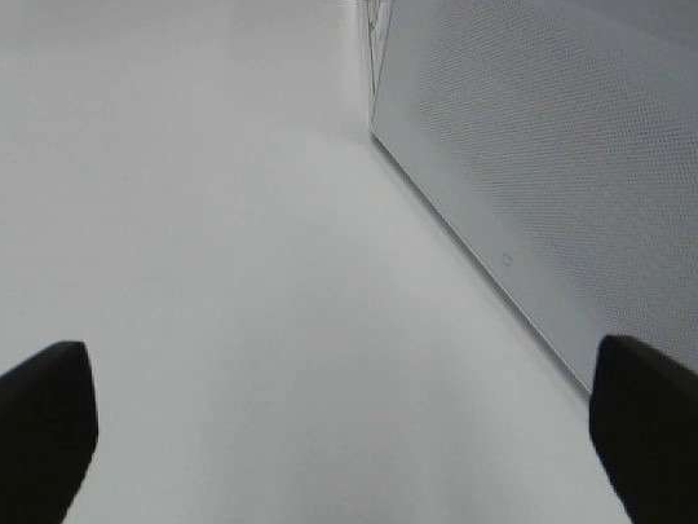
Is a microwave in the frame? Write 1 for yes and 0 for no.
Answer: 0
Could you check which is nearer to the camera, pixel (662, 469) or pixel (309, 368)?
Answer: pixel (662, 469)
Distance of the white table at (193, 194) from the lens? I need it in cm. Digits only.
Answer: 44.8
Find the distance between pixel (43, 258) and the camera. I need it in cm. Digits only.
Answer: 40.3
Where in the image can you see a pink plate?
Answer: pink plate not found
